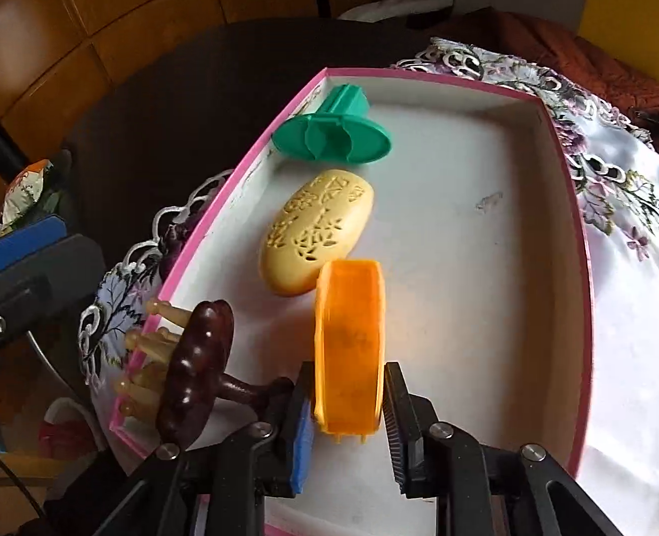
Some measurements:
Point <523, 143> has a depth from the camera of 18.9cm.
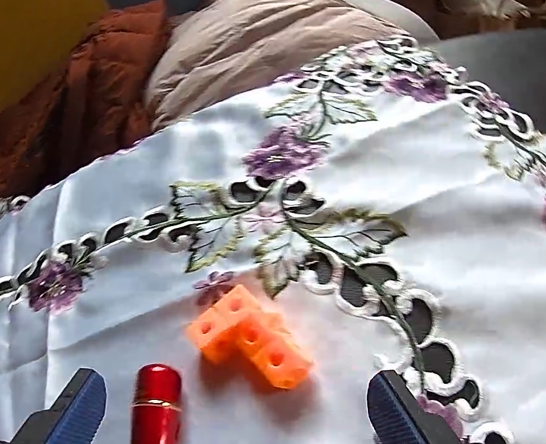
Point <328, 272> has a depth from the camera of 22.2cm.
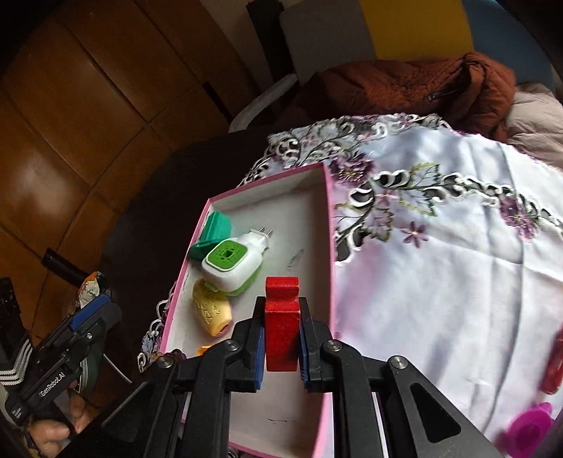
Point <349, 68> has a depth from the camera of 49.4cm.
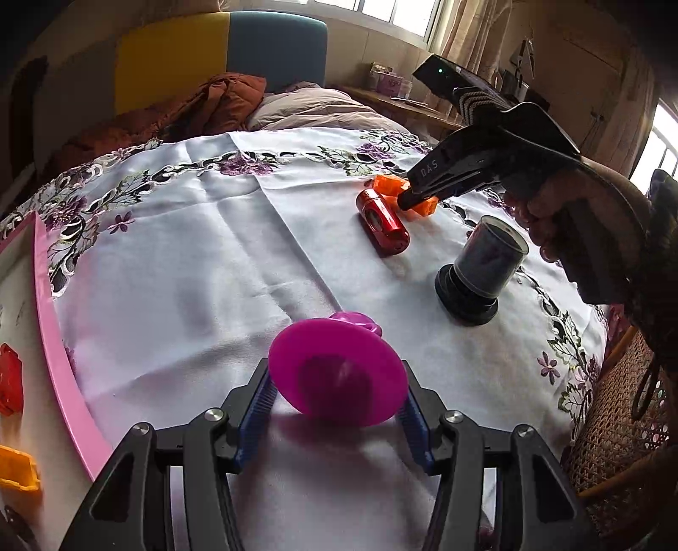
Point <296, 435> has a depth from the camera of 10.5cm.
